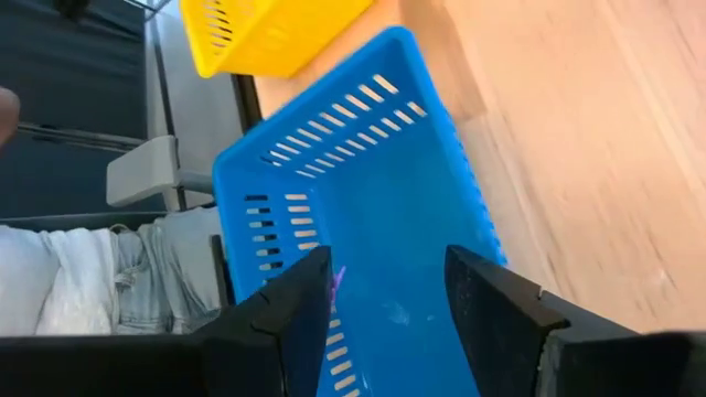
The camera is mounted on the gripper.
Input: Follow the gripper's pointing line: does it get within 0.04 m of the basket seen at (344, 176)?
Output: yes
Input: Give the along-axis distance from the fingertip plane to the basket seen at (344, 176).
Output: 90 mm
